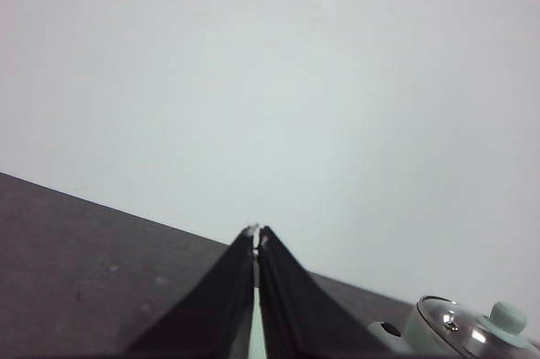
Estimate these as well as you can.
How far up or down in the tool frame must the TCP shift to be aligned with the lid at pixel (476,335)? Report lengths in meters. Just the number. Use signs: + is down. 0.265
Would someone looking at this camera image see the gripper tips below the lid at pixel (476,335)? no
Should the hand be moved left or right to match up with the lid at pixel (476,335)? right
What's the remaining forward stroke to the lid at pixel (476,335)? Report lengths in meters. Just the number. 0.223
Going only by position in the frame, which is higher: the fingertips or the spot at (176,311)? the fingertips
